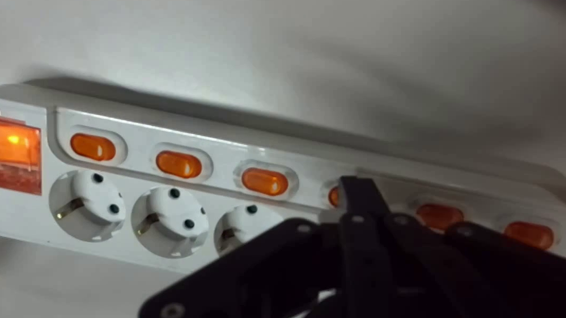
**Question:** In this picture, how far from the camera is the point at (79, 244) in millimeters?
**Answer:** 206 mm

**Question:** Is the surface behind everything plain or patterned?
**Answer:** Plain, with soft shadows

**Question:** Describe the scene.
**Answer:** A white power strip stretches across the photo on a pale surface, with a row of orange switches above its round sockets. A larger orange switch at the left end looks lit. A black gripper reaches in from the bottom and covers some of the sockets.

**Question:** Tell me the distance between the camera and the white power strip at (223, 173). (in millimeters)
**Answer:** 193 mm

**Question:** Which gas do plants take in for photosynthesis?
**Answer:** Carbon dioxide

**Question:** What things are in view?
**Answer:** A white power strip with round sockets and orange switches, a pale surface, and a black gripper.

